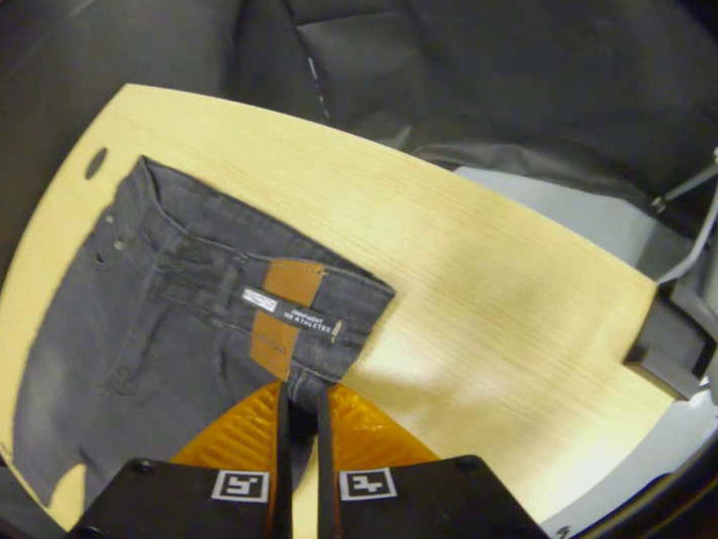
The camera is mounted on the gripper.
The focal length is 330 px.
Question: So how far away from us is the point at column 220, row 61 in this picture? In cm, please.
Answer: It's roughly 47.0cm from the lens.

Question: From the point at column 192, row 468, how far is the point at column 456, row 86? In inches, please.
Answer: About 33.4in apart.

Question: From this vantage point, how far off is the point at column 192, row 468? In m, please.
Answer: 0.060m from the camera.

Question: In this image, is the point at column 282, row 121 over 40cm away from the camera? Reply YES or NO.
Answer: NO

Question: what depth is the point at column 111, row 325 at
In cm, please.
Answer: It's about 20.7cm away.

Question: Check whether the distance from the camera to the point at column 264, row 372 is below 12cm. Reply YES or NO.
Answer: NO

